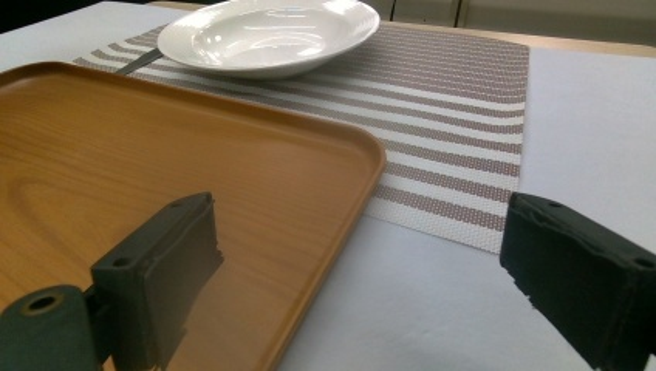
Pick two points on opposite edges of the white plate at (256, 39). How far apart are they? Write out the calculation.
Actual span: about 18.8 cm
Edges: (158, 39), (365, 39)
Span in the image = 365 - 158 = 207 px
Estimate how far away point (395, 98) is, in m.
0.271
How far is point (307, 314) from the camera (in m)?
0.147
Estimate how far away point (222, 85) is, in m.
0.302
